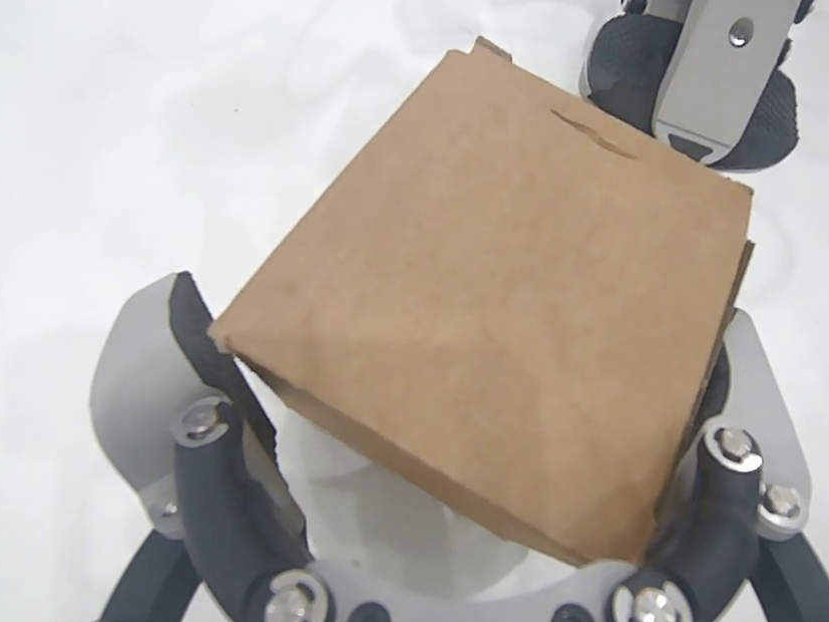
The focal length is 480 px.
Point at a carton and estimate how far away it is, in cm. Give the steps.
Pixel: (488, 294)
Edges: (324, 193), (696, 402)
Span in the image = sqrt((696 - 324)**2 + (402 - 193)**2) = 427 px
True span ~ 8.7 cm
Distance = focal length * true span / span in the image = 480 * 8.7 / 427 = 9.8 cm
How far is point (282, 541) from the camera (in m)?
0.069
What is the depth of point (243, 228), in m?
0.167
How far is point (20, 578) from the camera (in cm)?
11.6
